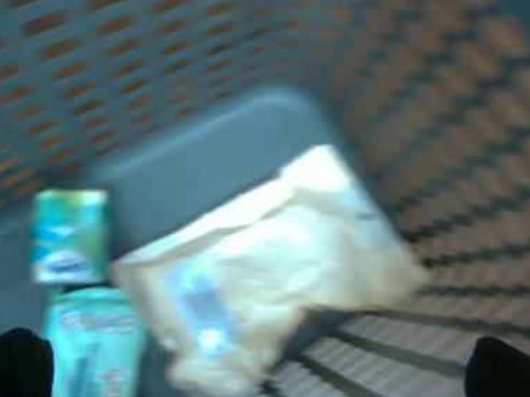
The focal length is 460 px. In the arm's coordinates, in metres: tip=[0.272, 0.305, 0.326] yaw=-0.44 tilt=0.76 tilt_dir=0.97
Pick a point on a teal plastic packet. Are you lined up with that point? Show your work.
Teal plastic packet: pixel (93, 323)
Where the gripper would land, going straight down: (202, 338)
Offset right in the image ≈ -0.087 m
Offset up in the image ≈ 0.010 m
Image right, in the arm's axes = (cos(yaw), sin(yaw)) = (cos(-0.44), sin(-0.44)) = (0.905, -0.426)
Image up, in the arm's axes = (-sin(yaw), cos(yaw)) = (0.426, 0.905)
Move = offset right * image right + offset up * image up = -0.087 * (0.905, -0.426) + 0.010 * (0.426, 0.905) = (-0.074, 0.046) m
Goal = tip + move = (0.272, 0.305) + (-0.074, 0.046) = (0.198, 0.351) m
Length of the move = sqrt((-0.074)^2 + 0.046^2) = 0.087 m
Lined up (within 0.02 m)? 0.087 >= 0.02, so no
